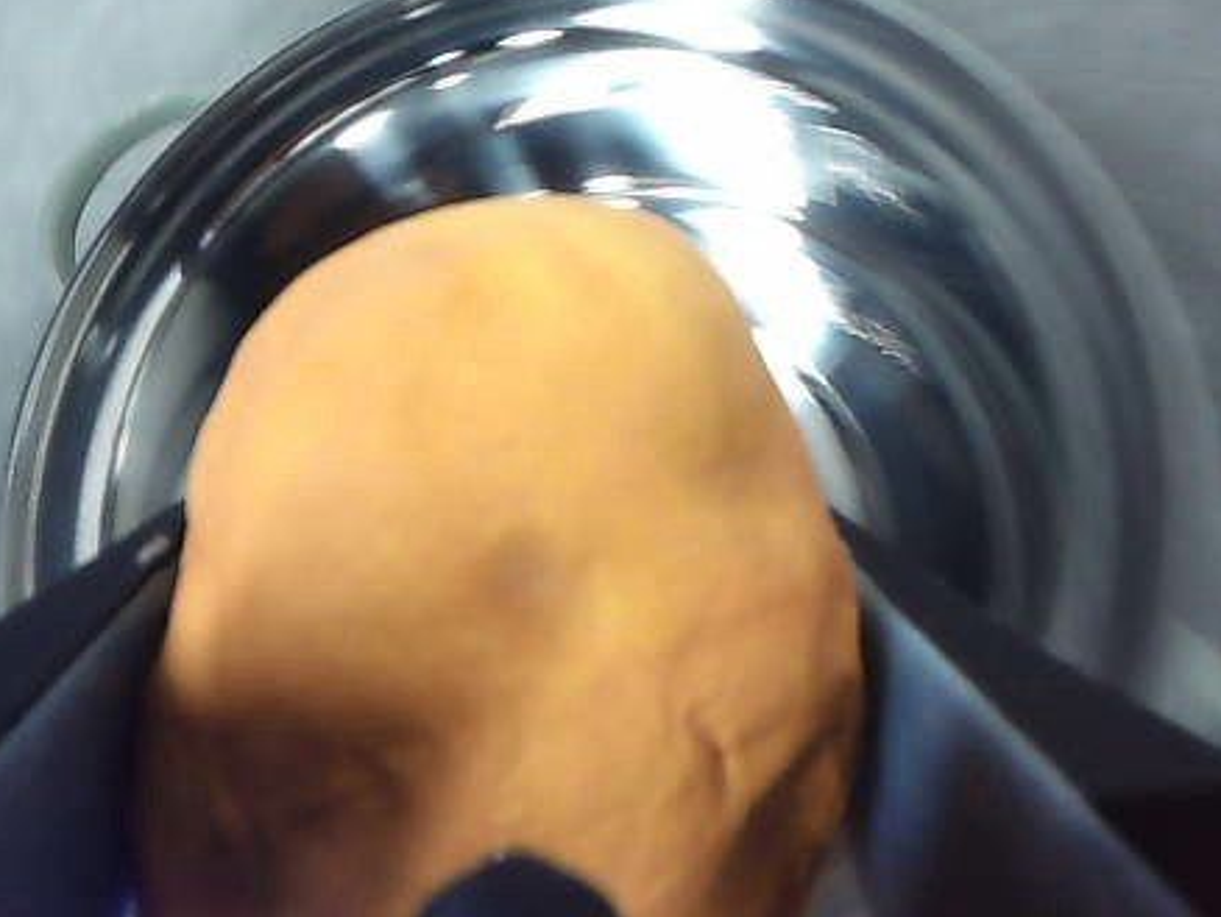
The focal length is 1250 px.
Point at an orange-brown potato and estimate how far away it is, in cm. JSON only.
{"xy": [517, 595], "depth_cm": 8.8}
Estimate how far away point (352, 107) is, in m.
0.320
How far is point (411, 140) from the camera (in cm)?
32.3
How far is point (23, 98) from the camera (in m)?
0.523
